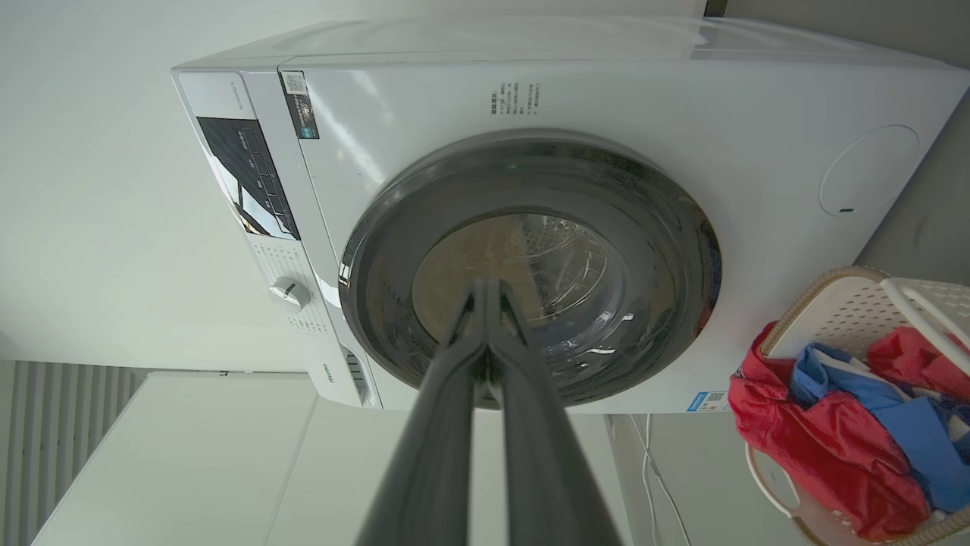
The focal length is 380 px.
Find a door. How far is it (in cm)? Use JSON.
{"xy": [682, 250], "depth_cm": 42.2}
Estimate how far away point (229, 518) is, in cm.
124.7
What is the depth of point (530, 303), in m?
0.572
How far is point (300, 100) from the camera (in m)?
0.371
